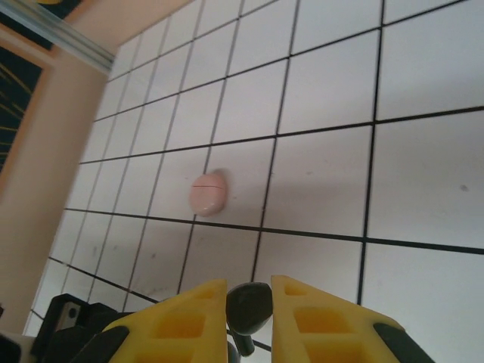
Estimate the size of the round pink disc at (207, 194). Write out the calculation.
True size ≈ 4.7 cm
Edges: (207, 174), (207, 215)
Apparent size = 215 - 174 = 41 px
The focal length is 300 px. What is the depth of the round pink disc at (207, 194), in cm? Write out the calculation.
Depth = focal length * true size / apparent size = 300 * 4.7 / 41 = 34.4 cm
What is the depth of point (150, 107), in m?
0.517
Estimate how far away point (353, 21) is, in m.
0.300
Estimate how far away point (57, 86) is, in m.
0.681
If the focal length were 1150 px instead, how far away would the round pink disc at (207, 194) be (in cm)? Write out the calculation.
Depth = focal length * true size / apparent size = 1150 * 4.7 / 41 = 131.8 cm
